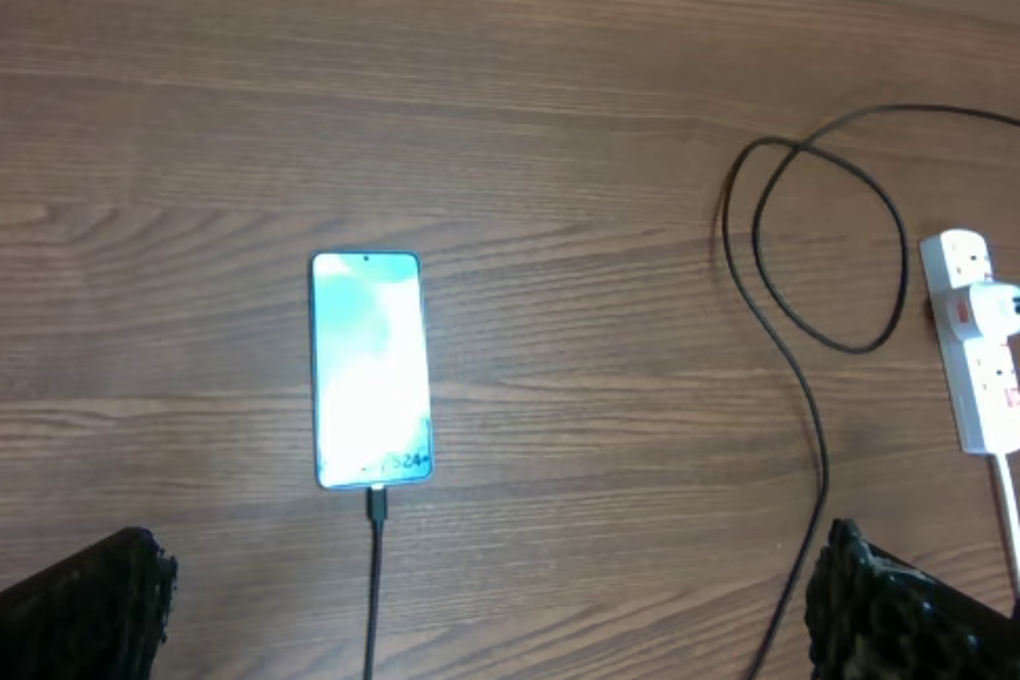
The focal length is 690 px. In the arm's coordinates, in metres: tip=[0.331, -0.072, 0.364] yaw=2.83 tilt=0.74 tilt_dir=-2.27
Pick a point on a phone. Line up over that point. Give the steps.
Phone: pixel (368, 334)
Going straight down, the gripper lands at: (305, 495)
Gap right in the image: about 0.034 m
Gap up in the image: about 0.107 m
Image right, in the arm's axes = (cos(yaw), sin(yaw)) = (cos(2.83), sin(2.83)) = (-0.952, 0.307)
Image up, in the arm's axes = (-sin(yaw), cos(yaw)) = (-0.307, -0.952)
Move = gap right * image right + gap up * image up = 0.034 * (-0.952, 0.307) + 0.107 * (-0.307, -0.952) = (-0.065, -0.091) m
New position = tip + move = (0.331, -0.072) + (-0.065, -0.091) = (0.266, -0.163) m
Distance to move = sqrt((-0.065)^2 + (-0.091)^2) = 0.112 m
Lined up before the move (within 0.02 m)? 0.112 >= 0.02, so no
